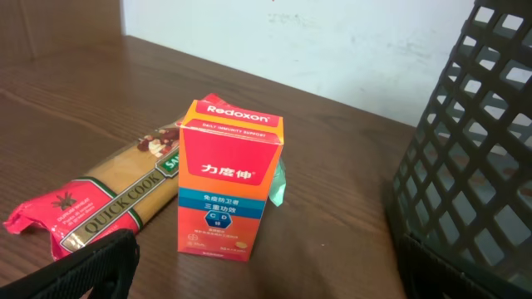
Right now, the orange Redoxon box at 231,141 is 9 centimetres from the gripper tips.
